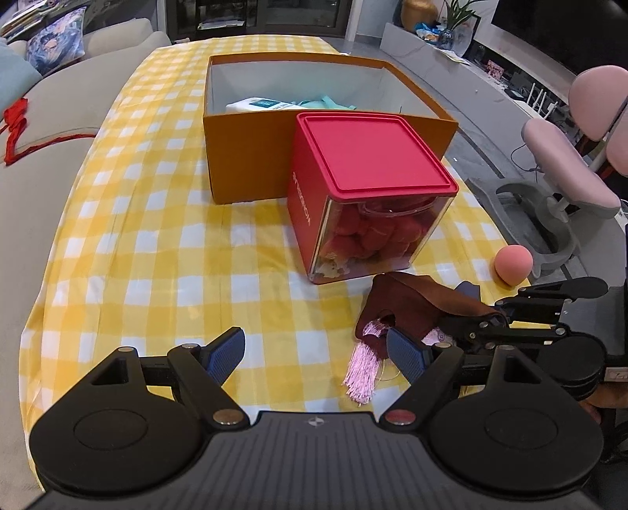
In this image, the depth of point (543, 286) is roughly 7.5 inches.
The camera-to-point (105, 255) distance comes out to 10.3 inches.
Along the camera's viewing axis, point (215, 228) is 11.8 inches out.
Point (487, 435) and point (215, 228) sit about 11.9 inches from each other.
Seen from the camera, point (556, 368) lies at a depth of 4.4 inches.
